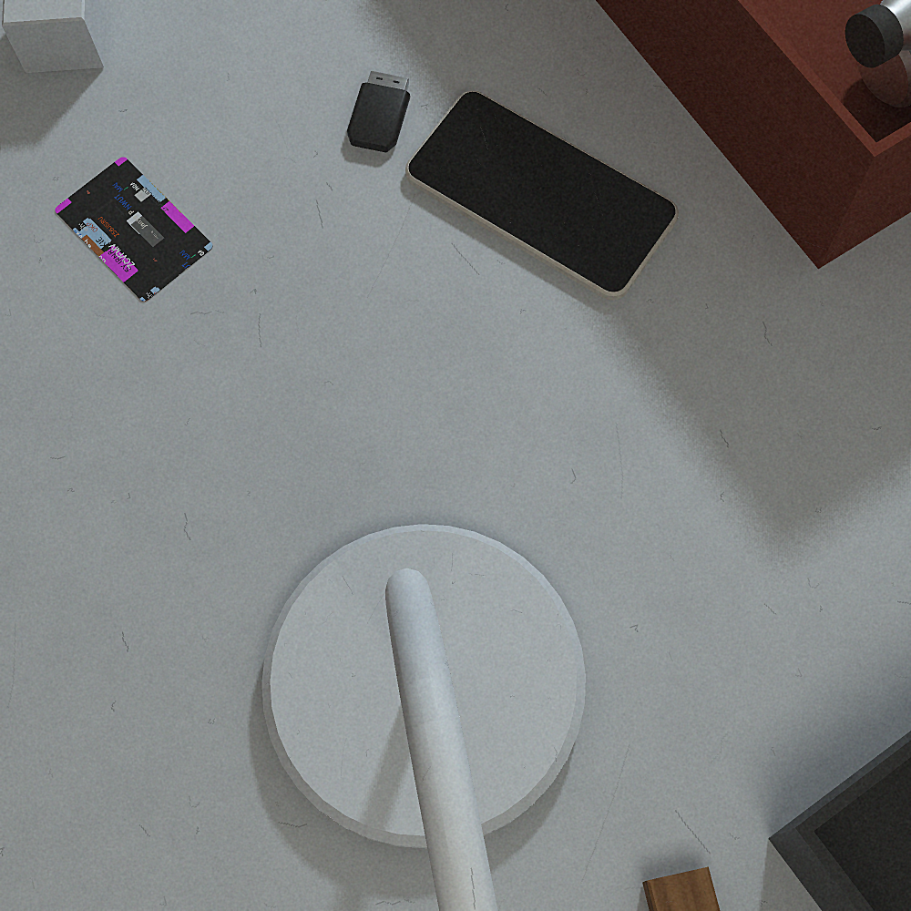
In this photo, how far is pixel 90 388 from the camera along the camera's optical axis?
78.1cm

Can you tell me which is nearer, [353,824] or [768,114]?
[353,824]

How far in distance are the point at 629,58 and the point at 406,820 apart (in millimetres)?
479

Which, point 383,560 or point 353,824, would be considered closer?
point 353,824

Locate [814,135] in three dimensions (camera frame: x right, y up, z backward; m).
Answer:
(0.190, 0.169, -0.726)

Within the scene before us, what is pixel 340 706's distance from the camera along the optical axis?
700 mm

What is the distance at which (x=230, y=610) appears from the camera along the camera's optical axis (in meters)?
0.74

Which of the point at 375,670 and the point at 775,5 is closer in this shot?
the point at 375,670

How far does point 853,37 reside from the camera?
0.74m

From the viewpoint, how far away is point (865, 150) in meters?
0.69

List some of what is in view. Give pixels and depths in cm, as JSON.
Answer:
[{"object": "plug", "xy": [379, 112], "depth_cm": 83.0}, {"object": "cube", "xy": [56, 33], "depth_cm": 82.0}]

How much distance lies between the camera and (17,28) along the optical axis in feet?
2.67

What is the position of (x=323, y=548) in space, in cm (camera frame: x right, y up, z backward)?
(-7.2, -5.1, -74.7)

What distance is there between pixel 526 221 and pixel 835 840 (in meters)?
0.38

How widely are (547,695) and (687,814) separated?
92 mm

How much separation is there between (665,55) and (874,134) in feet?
0.44

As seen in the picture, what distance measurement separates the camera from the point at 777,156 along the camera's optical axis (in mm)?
772

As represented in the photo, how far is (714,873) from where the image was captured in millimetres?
687
